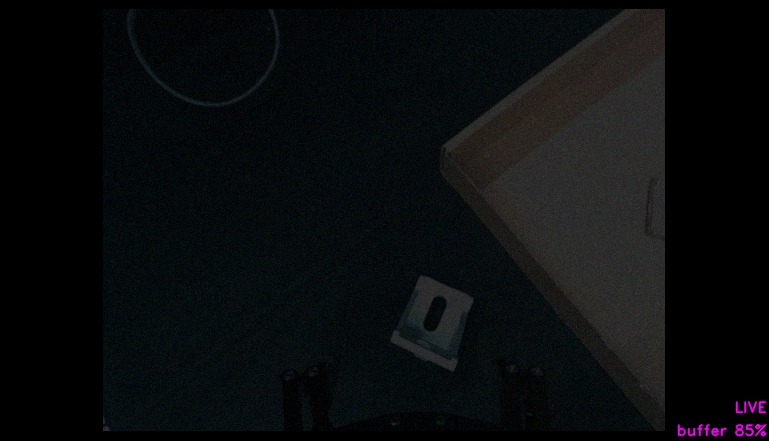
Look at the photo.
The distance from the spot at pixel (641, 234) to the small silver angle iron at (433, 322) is 13.9 centimetres.
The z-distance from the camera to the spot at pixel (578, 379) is 19.9 centimetres.
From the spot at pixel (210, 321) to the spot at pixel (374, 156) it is 15.6 centimetres.
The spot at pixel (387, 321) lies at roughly 21.6 centimetres from the camera.
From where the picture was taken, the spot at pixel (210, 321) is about 22.7 centimetres away.
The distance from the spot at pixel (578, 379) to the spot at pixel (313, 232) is 18.4 centimetres.
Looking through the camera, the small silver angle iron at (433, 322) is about 20.8 centimetres away.
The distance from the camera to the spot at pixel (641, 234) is 21.0 centimetres.
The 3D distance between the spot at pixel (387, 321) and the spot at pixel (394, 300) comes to 1.3 centimetres.
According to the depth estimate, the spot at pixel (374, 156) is 24.0 centimetres from the camera.
